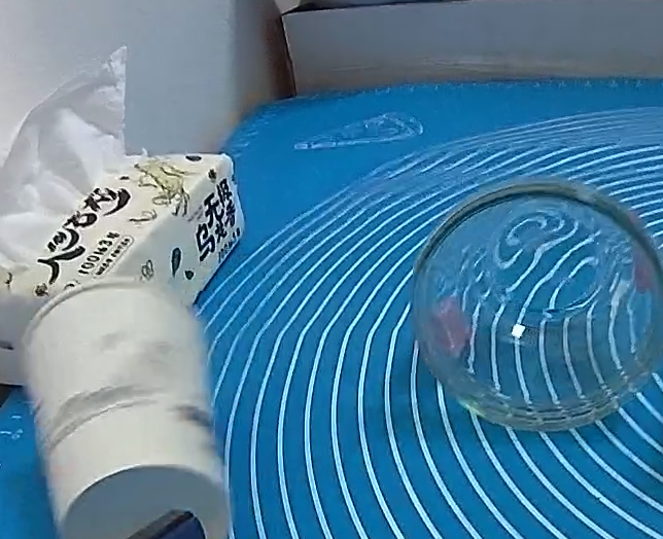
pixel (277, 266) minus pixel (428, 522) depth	0.157 m
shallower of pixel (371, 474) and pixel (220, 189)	Pixel (371, 474)
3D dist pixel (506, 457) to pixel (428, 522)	0.036 m
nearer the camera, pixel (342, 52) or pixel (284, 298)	Pixel (284, 298)
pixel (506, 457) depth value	0.244 m
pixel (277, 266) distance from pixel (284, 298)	0.032 m
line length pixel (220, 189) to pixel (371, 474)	0.188 m
